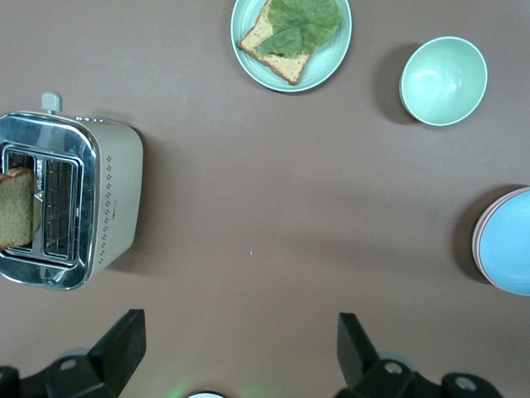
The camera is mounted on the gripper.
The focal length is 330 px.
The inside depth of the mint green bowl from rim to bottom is 32 millimetres.
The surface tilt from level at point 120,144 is 90°.
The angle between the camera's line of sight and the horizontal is 80°.
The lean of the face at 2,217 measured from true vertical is 9°.
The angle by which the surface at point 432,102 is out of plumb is 81°.
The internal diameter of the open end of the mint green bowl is 126 millimetres.
